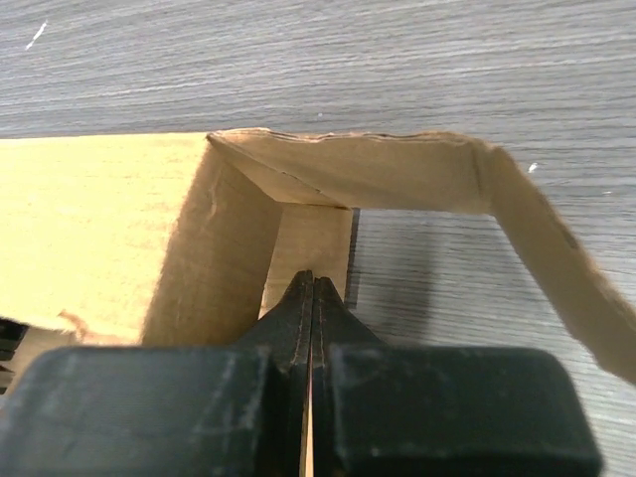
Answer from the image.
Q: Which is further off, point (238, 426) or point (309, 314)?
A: Point (309, 314).
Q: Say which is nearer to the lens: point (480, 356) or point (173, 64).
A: Point (480, 356).
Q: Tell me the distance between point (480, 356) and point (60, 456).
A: 1.4 inches.
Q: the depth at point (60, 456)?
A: 1.2 inches.
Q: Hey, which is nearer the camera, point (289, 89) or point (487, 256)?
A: Point (487, 256).
